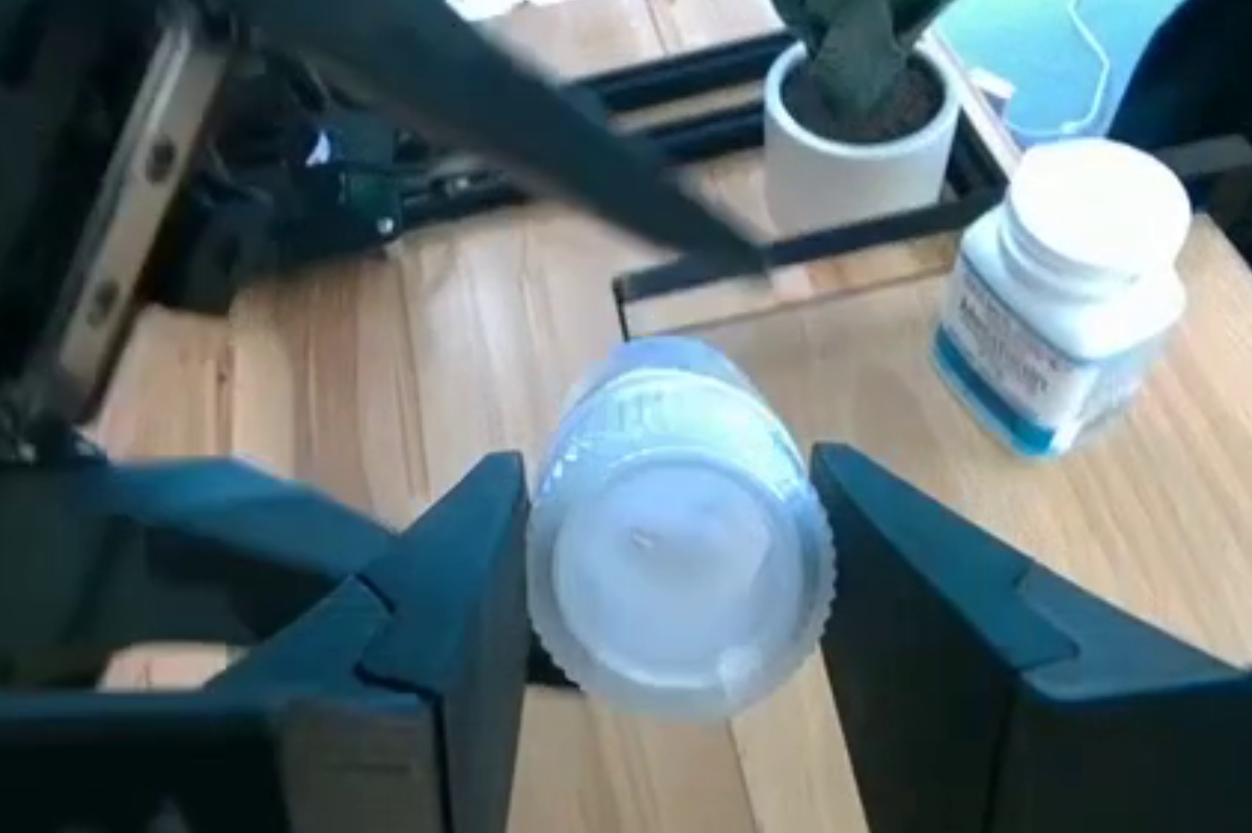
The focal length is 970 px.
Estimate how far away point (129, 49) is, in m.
0.125
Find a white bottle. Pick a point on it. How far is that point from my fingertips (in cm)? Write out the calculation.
Where the fingertips would meet: at (674, 492), depth ≈ 10.9 cm
White bottle: at (1066, 298), depth ≈ 22.8 cm
Ahead = object depth - fingertip depth = 22.8 - 10.9 = 11.9 cm
Right of the fingertips ≈ 10.5 cm
Down from the fingertips ≈ -2.5 cm
Straight-line distance = sqrt(ahead^2 + right^2 + down^2) = sqrt(11.9^2 + 10.5^2 + (-2.5)^2) = 16.1 cm
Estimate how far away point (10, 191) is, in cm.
12.7
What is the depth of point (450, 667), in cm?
6.4
